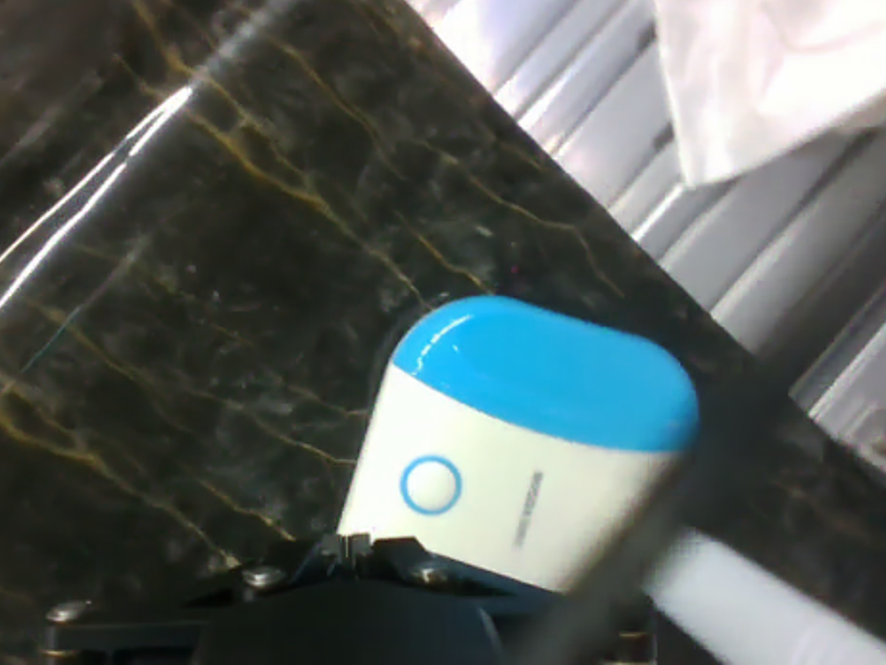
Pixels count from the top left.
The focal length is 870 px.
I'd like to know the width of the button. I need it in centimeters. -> Around 2.6 centimeters across.
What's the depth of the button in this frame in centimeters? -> I'd estimate 38.1 centimeters.
